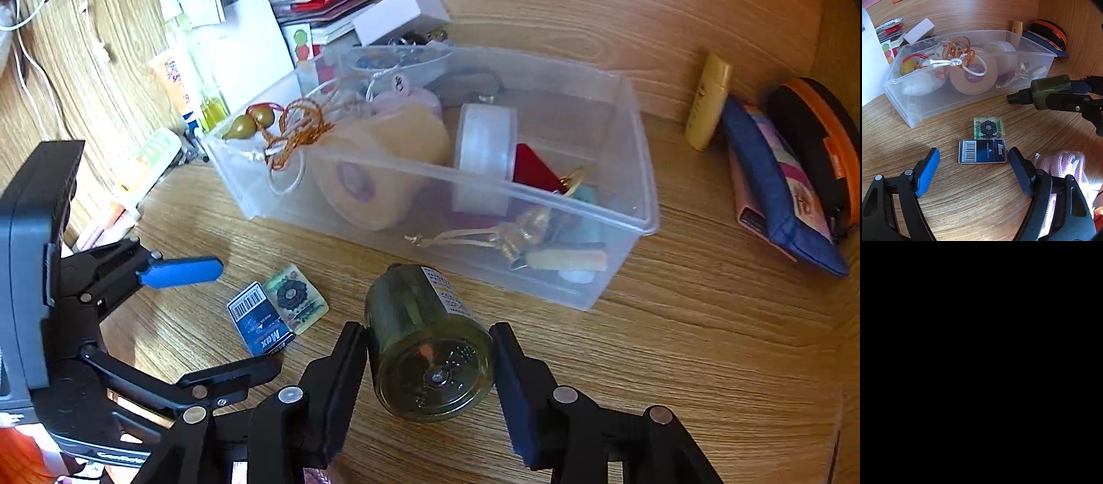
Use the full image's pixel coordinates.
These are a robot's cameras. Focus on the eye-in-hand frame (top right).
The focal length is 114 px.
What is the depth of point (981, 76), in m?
0.129
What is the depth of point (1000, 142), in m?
0.121
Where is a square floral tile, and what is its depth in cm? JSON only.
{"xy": [988, 128], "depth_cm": 12.7}
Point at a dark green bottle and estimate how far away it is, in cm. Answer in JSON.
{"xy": [1048, 93], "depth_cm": 10.3}
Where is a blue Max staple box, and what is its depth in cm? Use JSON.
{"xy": [982, 151], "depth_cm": 11.6}
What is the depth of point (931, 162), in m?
0.089
